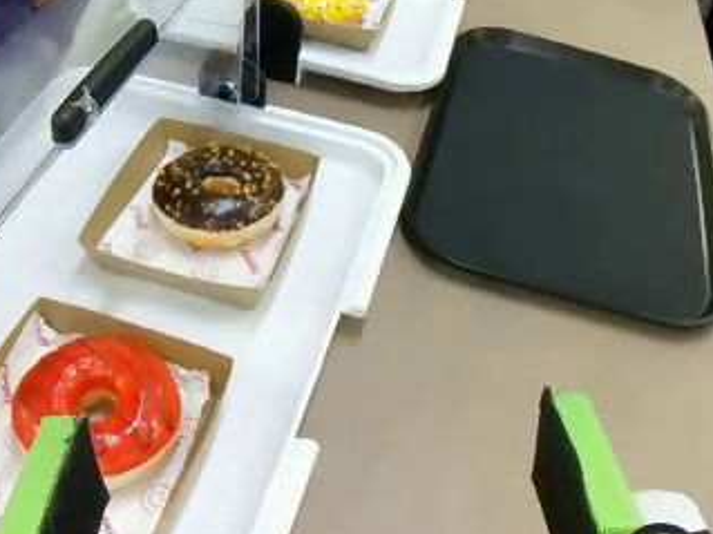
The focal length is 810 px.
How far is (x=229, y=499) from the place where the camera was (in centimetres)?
43.5

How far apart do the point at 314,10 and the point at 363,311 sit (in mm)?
351

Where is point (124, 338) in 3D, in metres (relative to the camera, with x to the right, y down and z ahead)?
(-0.135, 0.043, 0.460)

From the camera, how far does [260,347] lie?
508 mm

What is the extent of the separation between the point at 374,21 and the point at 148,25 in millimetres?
428

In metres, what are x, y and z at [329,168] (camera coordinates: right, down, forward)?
(-0.020, -0.076, 0.627)

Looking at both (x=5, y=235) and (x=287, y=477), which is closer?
(x=287, y=477)

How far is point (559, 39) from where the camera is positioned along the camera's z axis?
32.75 inches

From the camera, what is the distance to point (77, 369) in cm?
43.1

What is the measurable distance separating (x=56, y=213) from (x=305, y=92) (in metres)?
0.252

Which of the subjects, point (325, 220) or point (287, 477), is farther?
point (325, 220)

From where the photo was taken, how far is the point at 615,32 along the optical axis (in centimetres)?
86.3

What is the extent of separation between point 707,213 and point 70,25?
0.540m

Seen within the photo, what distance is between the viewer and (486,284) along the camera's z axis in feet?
1.886

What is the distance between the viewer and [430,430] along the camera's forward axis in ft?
1.602

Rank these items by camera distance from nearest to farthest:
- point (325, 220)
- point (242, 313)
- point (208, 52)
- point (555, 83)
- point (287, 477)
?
point (287, 477), point (242, 313), point (325, 220), point (208, 52), point (555, 83)

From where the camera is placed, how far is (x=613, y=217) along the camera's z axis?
2.113ft

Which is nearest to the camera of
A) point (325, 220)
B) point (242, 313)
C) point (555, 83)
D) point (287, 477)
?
point (287, 477)

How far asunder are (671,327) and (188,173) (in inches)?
14.55

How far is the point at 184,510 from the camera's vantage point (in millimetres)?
427

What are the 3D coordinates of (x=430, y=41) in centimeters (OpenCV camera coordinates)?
(7.5, -21.9, 77.2)

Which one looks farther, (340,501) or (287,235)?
(287,235)

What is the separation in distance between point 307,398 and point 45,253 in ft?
0.711
